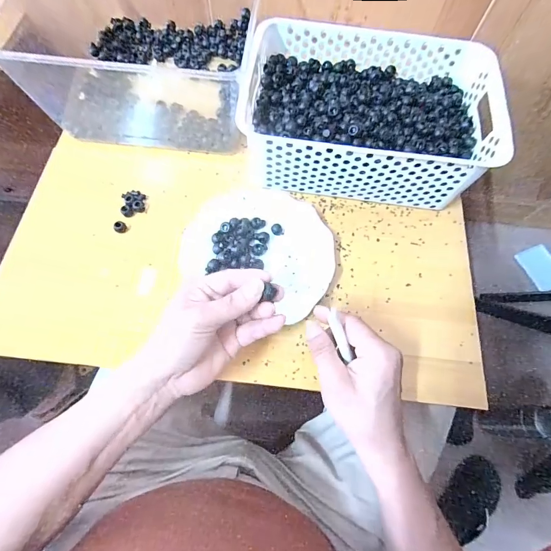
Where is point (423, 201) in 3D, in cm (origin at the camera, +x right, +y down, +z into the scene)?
(19.7, -9.9, 44.2)

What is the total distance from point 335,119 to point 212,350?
0.304 metres

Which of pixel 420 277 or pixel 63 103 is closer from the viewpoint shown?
pixel 420 277

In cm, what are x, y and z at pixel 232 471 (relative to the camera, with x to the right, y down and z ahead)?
(-4.9, 22.1, 37.3)

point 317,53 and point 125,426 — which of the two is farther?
point 317,53

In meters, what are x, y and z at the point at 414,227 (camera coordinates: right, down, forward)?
(0.191, -0.066, 0.455)

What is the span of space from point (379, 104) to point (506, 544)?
108.7 centimetres

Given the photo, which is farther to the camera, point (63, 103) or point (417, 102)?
point (63, 103)

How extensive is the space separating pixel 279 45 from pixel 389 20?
0.226m

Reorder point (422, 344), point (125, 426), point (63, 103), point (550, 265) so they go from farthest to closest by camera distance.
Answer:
point (550, 265), point (63, 103), point (422, 344), point (125, 426)

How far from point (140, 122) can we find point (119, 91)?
7.6 centimetres

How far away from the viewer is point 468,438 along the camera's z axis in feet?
2.676

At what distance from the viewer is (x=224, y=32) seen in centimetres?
55.5

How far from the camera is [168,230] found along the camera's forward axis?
0.446 metres

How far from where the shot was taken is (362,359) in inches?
11.22

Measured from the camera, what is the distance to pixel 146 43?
22.00 inches

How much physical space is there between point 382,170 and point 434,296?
16.9cm

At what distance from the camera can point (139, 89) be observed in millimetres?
527

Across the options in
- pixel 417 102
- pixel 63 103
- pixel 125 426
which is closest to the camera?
pixel 125 426

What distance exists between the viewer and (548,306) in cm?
75.7

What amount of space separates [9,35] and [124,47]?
22.4 centimetres

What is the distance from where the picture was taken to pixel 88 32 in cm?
60.1

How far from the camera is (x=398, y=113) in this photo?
0.426m
